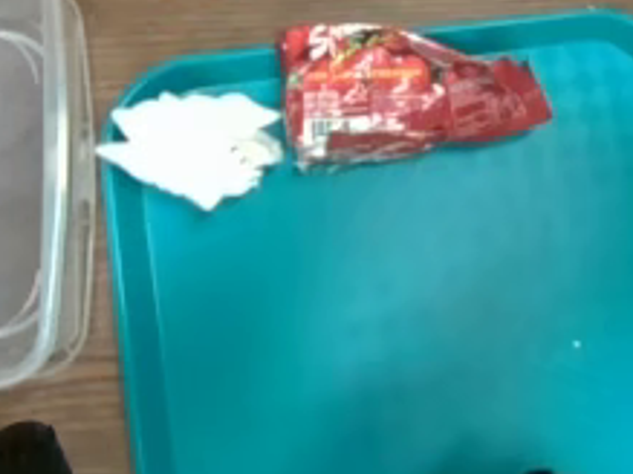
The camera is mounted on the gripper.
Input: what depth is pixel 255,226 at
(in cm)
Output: Approximately 49.3 cm.
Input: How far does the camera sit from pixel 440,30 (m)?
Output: Approximately 0.491 m.
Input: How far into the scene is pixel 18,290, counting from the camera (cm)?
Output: Approximately 49.2 cm.
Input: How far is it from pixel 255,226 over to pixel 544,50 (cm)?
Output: Approximately 18.1 cm.
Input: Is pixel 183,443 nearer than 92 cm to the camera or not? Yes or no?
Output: Yes.
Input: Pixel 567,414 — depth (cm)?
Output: Approximately 48.4 cm.
